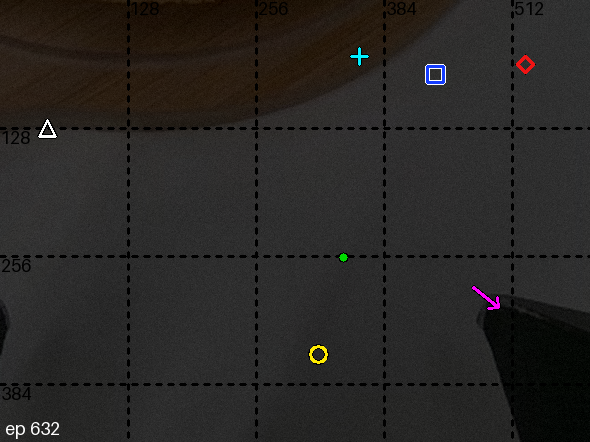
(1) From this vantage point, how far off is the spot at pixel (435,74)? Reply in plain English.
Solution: 16.8cm.
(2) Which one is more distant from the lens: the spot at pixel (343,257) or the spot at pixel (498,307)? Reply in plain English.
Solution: That would be the spot at pixel (343,257).
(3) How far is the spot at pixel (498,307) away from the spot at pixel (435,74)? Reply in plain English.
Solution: About 7.7cm apart.
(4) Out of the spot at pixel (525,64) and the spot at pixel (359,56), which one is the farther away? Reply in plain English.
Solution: The spot at pixel (525,64) is the farther one.
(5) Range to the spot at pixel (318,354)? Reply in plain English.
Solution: Around 14.3cm.
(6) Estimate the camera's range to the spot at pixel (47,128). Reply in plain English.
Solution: It's 14.0cm away.
